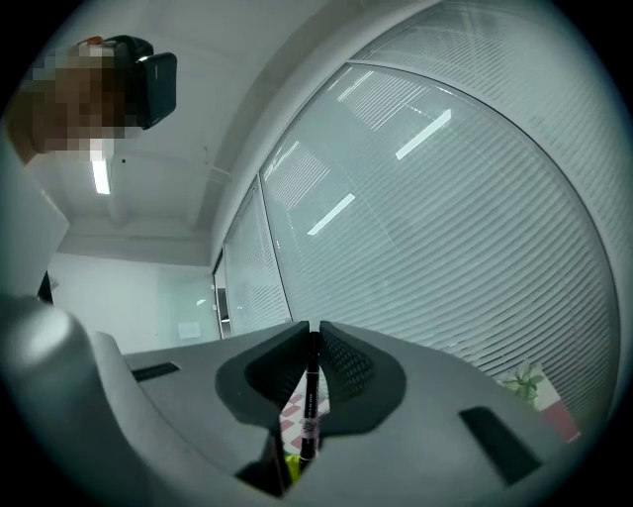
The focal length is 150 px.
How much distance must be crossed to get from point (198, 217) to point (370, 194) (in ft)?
10.604

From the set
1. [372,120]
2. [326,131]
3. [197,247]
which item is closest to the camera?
[372,120]

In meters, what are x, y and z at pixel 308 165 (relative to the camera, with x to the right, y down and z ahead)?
(-0.049, -0.452, 0.730)

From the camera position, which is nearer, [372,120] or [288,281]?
[372,120]

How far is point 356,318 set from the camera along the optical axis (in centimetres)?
47.0

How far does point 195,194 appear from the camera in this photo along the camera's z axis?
2059mm

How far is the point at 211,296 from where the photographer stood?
2.158 meters

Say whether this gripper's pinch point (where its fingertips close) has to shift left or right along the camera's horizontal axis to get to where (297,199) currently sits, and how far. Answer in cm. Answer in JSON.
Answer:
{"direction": "left", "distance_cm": 9.9}

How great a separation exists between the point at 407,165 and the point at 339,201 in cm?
27.4

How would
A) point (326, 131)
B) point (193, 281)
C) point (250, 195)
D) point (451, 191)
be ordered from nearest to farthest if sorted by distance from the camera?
point (451, 191) < point (326, 131) < point (250, 195) < point (193, 281)

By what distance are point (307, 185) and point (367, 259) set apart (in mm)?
486

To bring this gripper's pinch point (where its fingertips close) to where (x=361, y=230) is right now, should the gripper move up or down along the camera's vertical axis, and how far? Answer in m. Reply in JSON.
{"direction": "up", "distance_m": 0.124}

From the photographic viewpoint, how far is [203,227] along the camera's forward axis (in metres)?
2.707

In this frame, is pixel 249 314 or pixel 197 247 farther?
pixel 197 247

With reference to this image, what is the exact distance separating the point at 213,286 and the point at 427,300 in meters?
2.907

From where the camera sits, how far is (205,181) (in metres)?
1.956

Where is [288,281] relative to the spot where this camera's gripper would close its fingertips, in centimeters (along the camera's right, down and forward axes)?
(-14.0, 10.3, 63.7)

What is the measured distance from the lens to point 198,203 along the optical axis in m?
2.210

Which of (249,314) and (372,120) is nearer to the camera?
(372,120)

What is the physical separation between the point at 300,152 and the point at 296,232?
0.504 meters

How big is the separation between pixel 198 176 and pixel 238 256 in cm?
173.4

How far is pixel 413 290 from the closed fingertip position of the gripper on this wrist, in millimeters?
375

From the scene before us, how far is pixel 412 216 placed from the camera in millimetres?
377

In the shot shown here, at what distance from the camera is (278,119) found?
1051 mm

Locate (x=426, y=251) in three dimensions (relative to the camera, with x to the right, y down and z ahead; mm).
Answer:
(291, 0, 346)

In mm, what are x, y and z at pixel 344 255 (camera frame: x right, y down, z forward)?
(99, 17, 531)

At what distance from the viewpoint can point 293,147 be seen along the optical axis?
0.861 m
